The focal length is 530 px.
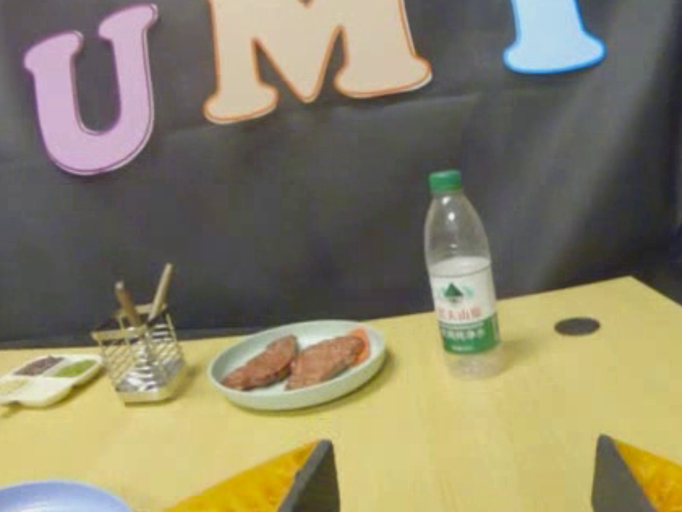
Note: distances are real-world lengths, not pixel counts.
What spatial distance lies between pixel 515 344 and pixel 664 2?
0.692m

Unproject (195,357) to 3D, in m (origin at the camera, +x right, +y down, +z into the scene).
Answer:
(-0.215, 0.163, 0.735)

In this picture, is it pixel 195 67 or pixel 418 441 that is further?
pixel 195 67

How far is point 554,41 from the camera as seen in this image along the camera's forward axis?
2.462 ft

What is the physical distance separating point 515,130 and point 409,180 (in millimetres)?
198

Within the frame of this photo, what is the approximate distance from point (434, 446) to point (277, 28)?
75.5 cm

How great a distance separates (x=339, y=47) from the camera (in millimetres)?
811

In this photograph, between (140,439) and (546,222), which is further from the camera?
(546,222)

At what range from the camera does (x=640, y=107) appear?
71.6 cm

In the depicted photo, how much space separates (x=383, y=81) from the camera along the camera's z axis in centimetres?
81.3

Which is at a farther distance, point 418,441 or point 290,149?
point 290,149

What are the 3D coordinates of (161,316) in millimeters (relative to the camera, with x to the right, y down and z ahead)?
(-238, 89, 663)

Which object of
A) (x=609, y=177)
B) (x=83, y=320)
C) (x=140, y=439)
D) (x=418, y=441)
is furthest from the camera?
(x=83, y=320)

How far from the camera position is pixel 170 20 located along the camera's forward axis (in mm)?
833

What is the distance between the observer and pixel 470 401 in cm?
48.9

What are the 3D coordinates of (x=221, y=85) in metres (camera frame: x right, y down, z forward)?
(-0.216, -0.324, 0.847)

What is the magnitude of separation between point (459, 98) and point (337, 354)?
49.9 cm

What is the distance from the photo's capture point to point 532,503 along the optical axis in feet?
1.027

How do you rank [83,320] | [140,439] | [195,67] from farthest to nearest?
[83,320], [195,67], [140,439]

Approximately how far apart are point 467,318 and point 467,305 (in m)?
0.016

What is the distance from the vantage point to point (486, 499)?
0.331 metres

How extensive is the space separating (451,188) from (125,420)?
18.49 inches

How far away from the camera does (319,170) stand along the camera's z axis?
86.0 centimetres
